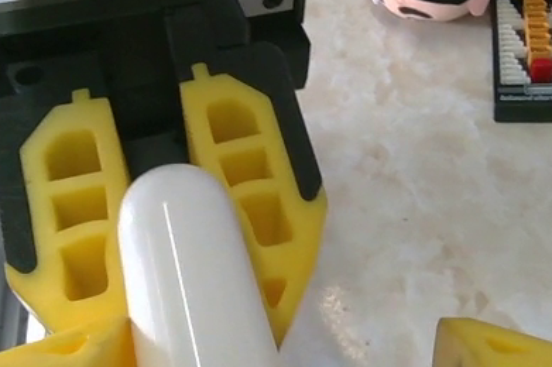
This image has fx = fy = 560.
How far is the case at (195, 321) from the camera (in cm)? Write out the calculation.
Real span ≈ 2.1 cm
Endpoints: (133, 330), (265, 312)
Apparent span = √((265 − 133)² + (330 − 312)²) = 133 px
Distance from the camera = focal length × real span / apparent span = 560 × 2.1 / 133 = 8.8 cm
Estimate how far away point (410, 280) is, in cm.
34.5
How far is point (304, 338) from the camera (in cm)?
33.5
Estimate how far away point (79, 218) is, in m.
0.115
